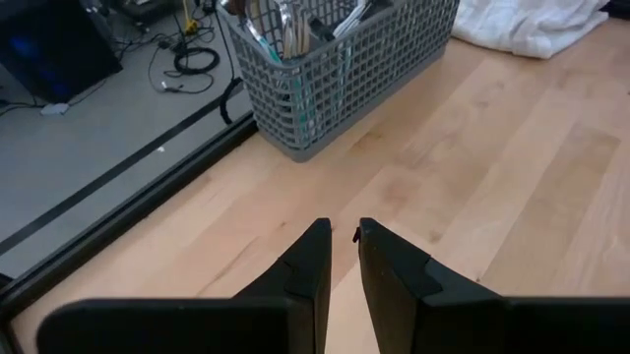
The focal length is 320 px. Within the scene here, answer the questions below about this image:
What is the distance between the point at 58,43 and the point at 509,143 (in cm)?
224.2

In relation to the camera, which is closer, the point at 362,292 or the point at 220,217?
the point at 362,292

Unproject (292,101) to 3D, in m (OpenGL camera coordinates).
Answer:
(-0.024, 0.075, -0.306)

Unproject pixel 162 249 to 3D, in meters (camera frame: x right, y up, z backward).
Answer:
(-0.157, -0.070, -0.322)

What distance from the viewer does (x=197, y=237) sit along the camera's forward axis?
0.33 m

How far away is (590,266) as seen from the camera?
27.6cm

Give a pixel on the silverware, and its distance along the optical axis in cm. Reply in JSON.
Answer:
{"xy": [294, 24], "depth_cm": 24.1}

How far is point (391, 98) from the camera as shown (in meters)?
0.43

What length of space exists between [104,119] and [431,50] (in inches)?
73.36

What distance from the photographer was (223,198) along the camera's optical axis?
0.35m

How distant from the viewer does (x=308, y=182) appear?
1.175ft

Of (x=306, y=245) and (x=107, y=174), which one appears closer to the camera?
(x=306, y=245)

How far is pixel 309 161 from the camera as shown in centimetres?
37.6

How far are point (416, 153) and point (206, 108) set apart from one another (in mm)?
1558

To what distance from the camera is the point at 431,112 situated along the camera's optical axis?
0.41 metres

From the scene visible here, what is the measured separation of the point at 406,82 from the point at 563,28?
0.828ft

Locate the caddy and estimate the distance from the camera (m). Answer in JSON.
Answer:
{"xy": [335, 73], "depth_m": 0.325}

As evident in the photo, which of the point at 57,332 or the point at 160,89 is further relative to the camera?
the point at 160,89

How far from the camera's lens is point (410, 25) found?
0.38 m
